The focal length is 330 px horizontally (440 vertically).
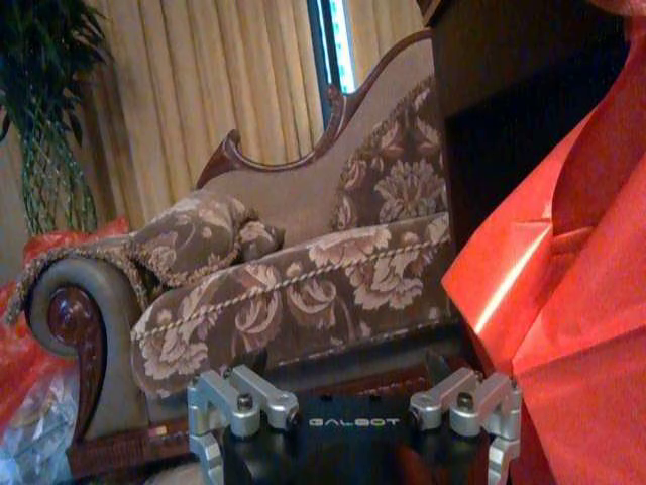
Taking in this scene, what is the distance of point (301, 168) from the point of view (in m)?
1.79

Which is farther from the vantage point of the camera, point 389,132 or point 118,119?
point 118,119

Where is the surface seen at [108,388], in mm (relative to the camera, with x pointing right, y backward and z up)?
(-672, -1003, -323)

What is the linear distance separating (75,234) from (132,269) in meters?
0.73

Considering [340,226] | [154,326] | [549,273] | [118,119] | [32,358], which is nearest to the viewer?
[549,273]

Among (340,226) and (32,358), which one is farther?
(340,226)

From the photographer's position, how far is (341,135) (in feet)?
5.89

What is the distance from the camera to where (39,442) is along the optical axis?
3.380 ft

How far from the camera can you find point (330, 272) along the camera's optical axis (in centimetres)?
89.0

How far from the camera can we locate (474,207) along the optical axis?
0.53 meters

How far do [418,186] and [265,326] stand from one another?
2.844 ft

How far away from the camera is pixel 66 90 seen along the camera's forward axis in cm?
184.1

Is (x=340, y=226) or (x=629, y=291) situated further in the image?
(x=340, y=226)

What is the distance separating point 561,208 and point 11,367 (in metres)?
1.49

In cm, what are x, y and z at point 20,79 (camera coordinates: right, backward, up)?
(-155.4, -165.9, 64.4)

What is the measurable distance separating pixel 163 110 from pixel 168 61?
25.8cm

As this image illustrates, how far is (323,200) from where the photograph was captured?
1.70 metres

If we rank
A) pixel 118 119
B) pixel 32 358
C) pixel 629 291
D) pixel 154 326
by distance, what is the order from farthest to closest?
pixel 118 119, pixel 32 358, pixel 154 326, pixel 629 291

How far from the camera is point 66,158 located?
1.76m

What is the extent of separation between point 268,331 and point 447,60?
25.46 inches

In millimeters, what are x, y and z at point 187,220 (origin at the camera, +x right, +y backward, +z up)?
(-469, -1102, 70)

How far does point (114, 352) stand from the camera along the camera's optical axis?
3.241ft

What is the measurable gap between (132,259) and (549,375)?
3.648 ft
